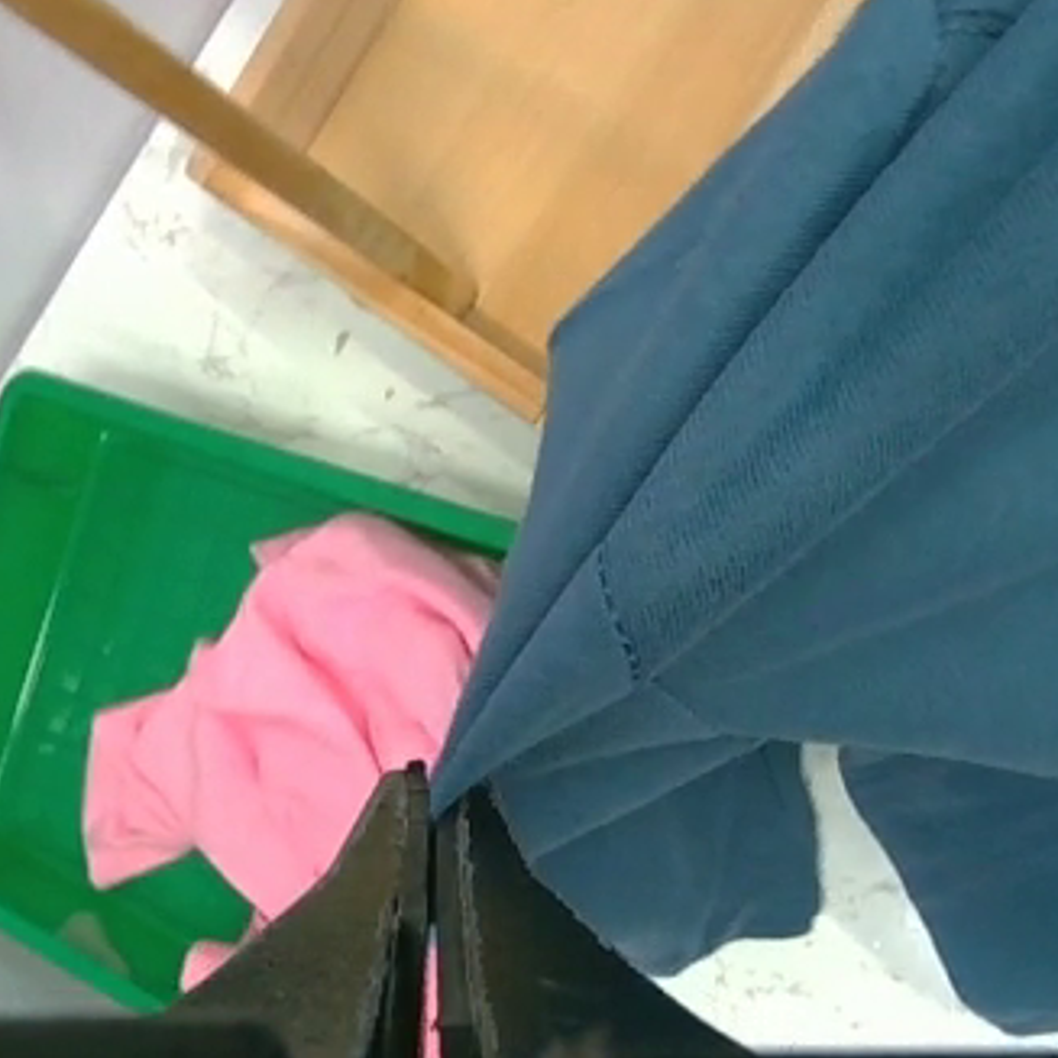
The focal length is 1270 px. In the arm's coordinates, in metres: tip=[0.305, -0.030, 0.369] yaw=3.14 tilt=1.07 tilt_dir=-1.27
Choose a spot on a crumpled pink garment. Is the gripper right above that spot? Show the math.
Crumpled pink garment: pixel (283, 713)
Where the gripper would land: (901, 784)
Gap right in the picture ≈ -0.245 m
Gap up in the picture ≈ 0.032 m
Picture right, in the arm's axes = (cos(yaw), sin(yaw)) = (cos(3.14), sin(3.14)) = (-1.000, 0.002)
Picture up, in the arm's axes = (-sin(yaw), cos(yaw)) = (-0.002, -1.000)
Move = gap right * picture right + gap up * picture up = -0.245 * (-1.000, 0.002) + 0.032 * (-0.002, -1.000) = (0.245, -0.032) m
Goal = tip + move = (0.305, -0.030) + (0.245, -0.032) = (0.550, -0.062) m
Length of the move = sqrt(0.245^2 + (-0.032)^2) = 0.247 m
Lined up (within 0.02 m)? 0.247 >= 0.02, so no
